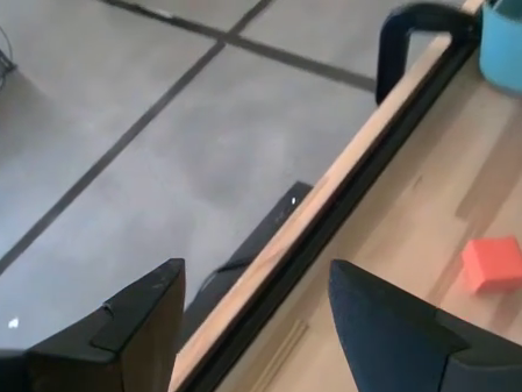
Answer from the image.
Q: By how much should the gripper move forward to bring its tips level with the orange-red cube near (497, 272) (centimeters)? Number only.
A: 13.5
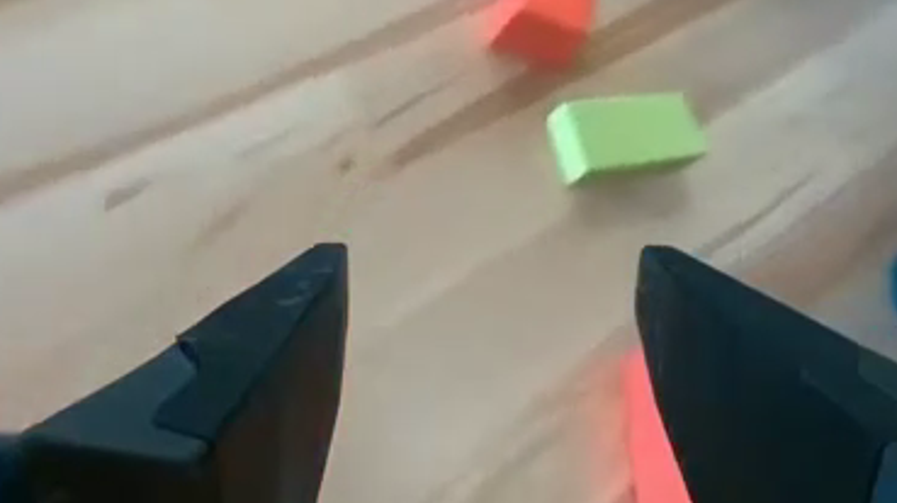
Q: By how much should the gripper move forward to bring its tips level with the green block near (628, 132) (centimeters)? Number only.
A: 19.5
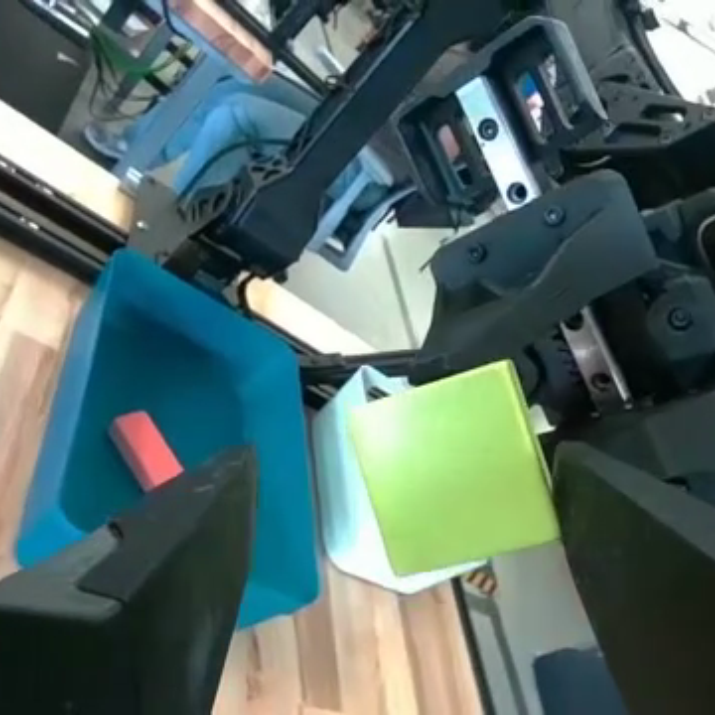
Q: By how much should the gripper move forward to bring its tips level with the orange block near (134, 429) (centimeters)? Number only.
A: 31.7
